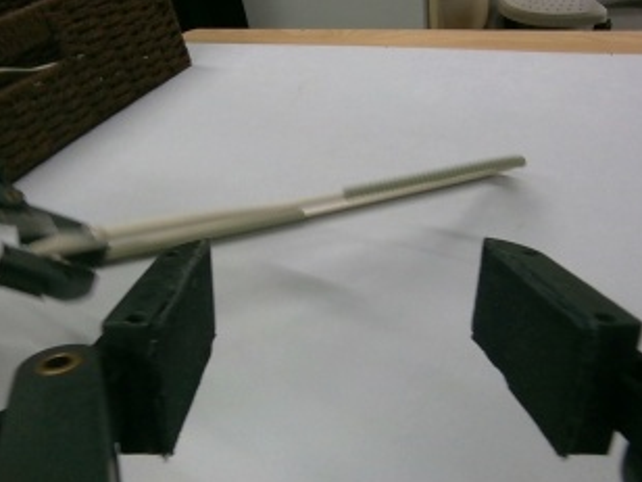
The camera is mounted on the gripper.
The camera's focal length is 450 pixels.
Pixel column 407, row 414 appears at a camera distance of 190 millimeters.
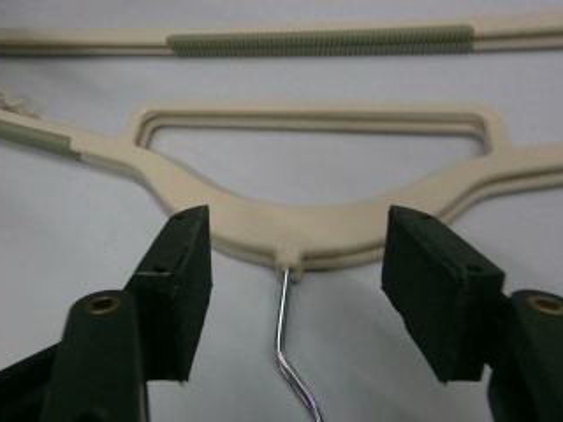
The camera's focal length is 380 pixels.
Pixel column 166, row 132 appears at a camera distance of 171 millimeters.
